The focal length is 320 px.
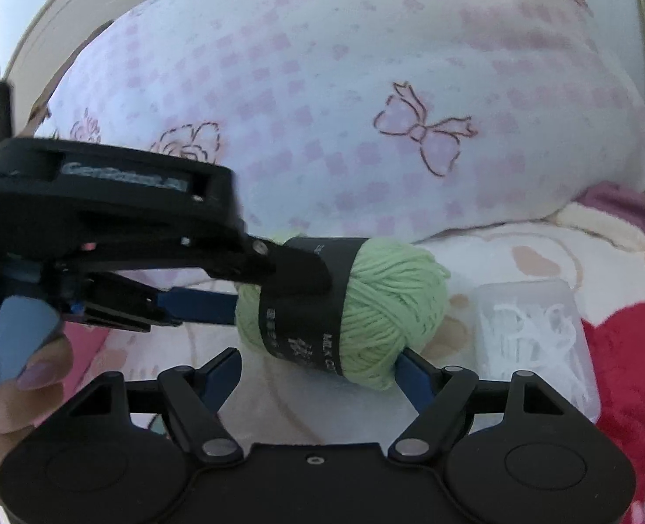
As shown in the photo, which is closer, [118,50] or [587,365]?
[587,365]

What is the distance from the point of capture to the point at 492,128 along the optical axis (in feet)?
0.648

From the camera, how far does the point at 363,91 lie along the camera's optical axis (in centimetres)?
22.0

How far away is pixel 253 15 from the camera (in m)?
0.231

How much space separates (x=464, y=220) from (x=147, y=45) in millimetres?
363

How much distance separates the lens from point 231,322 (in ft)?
0.579

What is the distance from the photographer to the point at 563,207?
8.32 inches

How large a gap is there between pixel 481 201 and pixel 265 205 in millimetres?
166

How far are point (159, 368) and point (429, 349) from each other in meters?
0.195

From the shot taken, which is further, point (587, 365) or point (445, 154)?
point (445, 154)

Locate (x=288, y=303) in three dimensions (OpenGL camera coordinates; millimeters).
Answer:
(-16, -20, -153)

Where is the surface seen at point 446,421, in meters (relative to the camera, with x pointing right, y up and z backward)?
(0.028, -0.035, -0.063)

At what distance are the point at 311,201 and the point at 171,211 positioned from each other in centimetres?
17.8

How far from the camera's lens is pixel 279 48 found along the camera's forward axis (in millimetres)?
232

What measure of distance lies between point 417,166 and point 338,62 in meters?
0.104

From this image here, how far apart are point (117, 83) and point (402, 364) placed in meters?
0.384

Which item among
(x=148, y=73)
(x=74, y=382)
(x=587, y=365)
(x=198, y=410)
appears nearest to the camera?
(x=198, y=410)

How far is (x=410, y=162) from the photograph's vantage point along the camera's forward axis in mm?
219

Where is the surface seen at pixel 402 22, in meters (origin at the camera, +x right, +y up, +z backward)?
(0.064, 0.191, -0.201)

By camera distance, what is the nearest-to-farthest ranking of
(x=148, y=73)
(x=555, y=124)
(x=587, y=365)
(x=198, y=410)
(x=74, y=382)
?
(x=198, y=410)
(x=587, y=365)
(x=555, y=124)
(x=74, y=382)
(x=148, y=73)

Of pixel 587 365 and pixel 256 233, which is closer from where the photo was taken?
pixel 587 365

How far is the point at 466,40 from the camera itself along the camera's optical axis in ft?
0.625

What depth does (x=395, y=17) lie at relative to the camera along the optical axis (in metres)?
0.202
